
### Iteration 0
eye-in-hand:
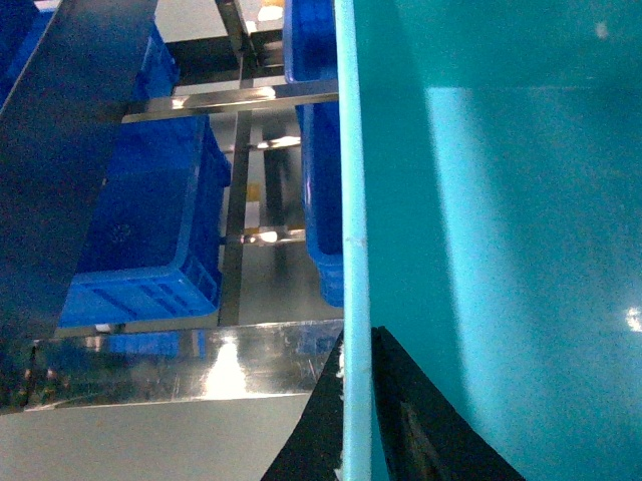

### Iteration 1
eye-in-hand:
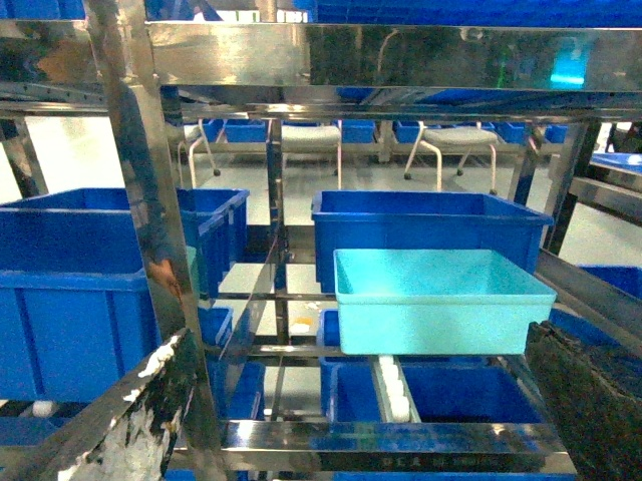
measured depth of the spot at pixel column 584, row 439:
82 mm.
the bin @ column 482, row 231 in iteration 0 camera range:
173 mm.
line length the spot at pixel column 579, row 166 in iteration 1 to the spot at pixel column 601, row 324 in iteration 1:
424 mm.
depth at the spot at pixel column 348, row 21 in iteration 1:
285 mm.
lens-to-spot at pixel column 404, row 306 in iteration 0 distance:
159 mm.
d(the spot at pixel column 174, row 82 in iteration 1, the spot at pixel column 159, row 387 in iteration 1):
231 mm.
